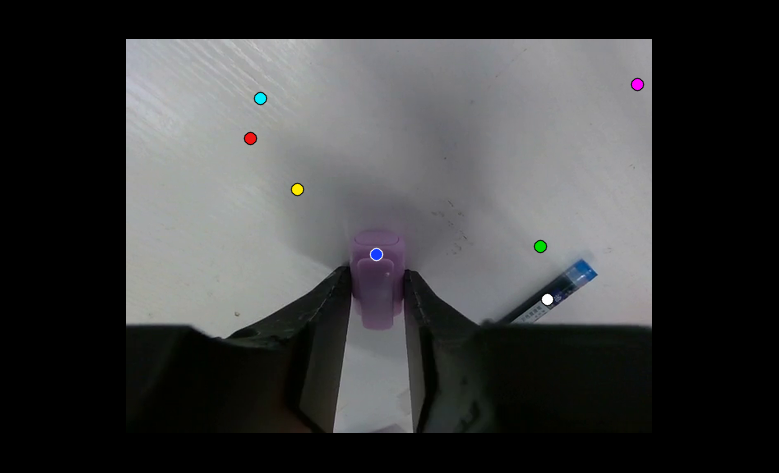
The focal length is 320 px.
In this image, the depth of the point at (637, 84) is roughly 116 mm.
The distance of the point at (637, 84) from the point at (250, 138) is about 141 mm.
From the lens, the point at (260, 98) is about 109 mm away.
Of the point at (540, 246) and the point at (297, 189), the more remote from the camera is the point at (540, 246).
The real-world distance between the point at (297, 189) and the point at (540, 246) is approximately 112 mm.
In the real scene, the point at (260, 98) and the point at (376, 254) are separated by 70 mm, point to point.
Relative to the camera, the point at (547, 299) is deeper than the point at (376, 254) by 30 mm.
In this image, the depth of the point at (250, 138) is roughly 115 mm.
